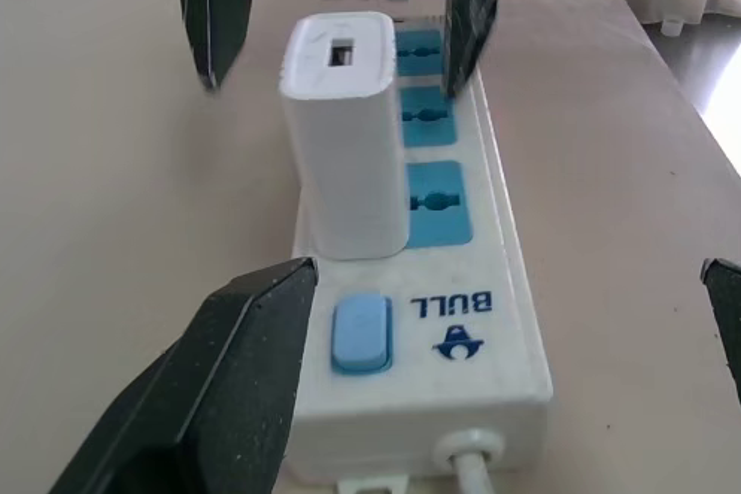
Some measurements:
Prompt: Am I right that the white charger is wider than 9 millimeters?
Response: yes

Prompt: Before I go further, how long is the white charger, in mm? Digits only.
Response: 58

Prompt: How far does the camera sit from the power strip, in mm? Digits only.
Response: 133

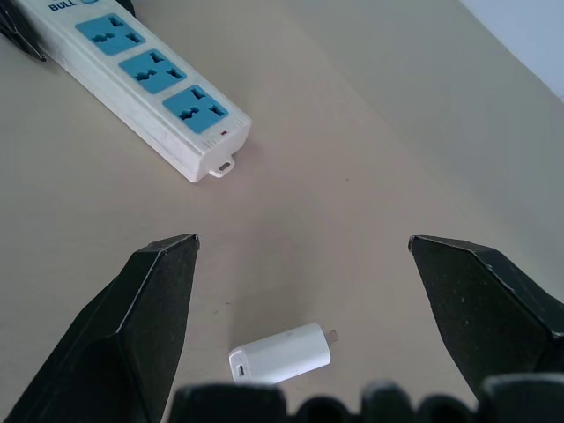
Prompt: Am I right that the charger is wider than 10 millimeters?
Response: yes

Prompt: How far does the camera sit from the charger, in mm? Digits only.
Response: 180

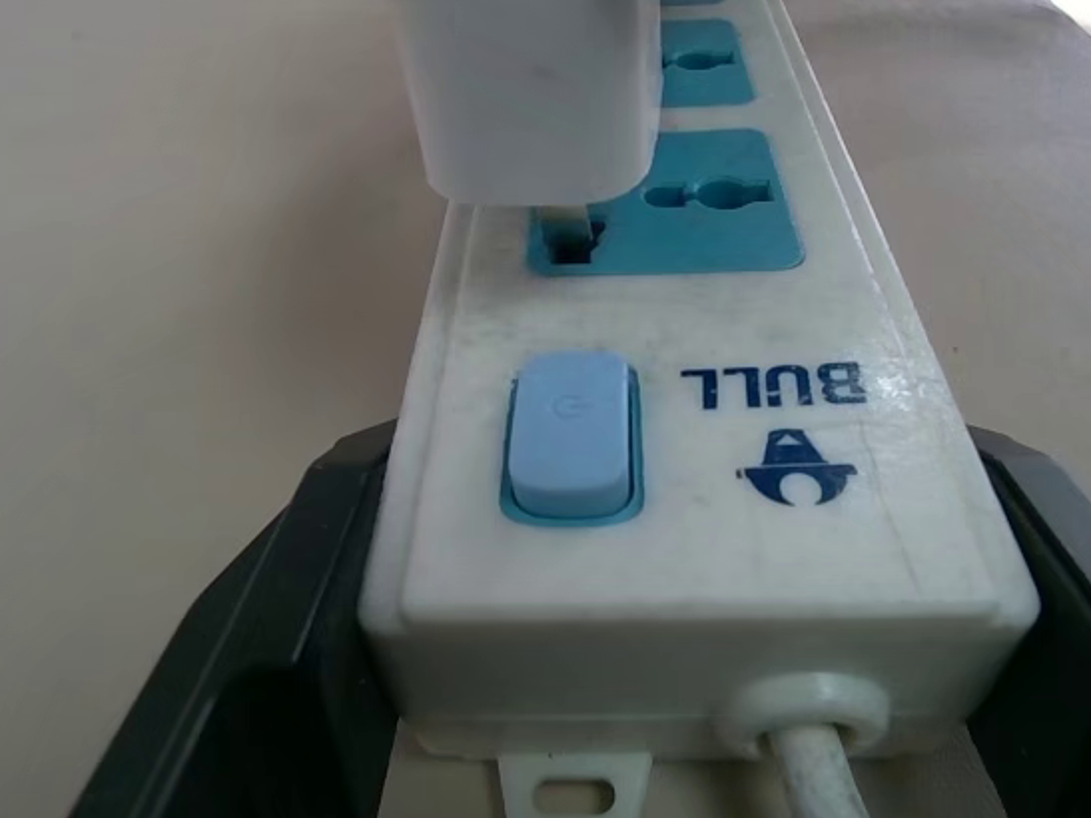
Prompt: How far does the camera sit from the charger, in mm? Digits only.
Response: 68

